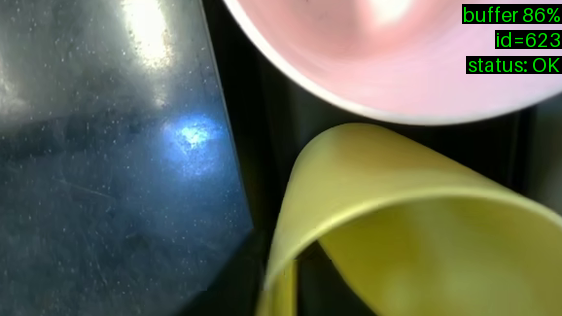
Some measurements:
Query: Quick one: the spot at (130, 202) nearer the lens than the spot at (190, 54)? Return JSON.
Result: {"value": false}
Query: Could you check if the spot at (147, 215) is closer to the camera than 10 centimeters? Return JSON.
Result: {"value": false}
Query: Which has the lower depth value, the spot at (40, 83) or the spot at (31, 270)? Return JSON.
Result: {"value": "spot at (40, 83)"}
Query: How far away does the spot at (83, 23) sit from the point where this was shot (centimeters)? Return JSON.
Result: {"value_cm": 12.6}
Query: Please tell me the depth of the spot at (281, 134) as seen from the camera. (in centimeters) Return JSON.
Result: {"value_cm": 13.8}
